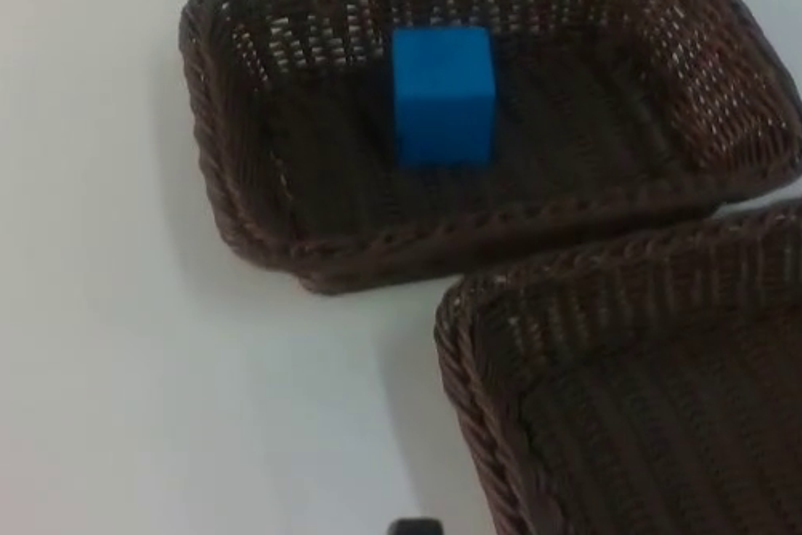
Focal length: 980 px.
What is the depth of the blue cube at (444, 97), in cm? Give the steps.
True size ≈ 6.9 cm
Edge pixels: (443, 28), (446, 166)
Size in pixels = √((446 − 443)² + (166 − 28)²) = 138 px
Distance from the camera = focal length × true size / size in pixels = 980 × 6.9 / 138 = 49.0 cm
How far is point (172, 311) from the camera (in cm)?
48.8
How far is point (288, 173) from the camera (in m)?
0.52
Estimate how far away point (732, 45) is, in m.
0.52
